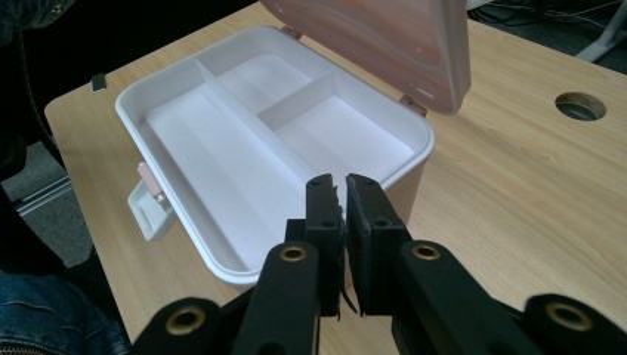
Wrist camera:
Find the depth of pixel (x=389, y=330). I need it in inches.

10.0 inches.

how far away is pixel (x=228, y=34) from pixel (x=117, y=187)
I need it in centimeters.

32.7 centimeters.

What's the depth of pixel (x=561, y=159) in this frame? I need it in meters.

0.332 meters.

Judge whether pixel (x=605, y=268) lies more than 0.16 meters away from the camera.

Yes.

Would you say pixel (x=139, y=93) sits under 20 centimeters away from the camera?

No.

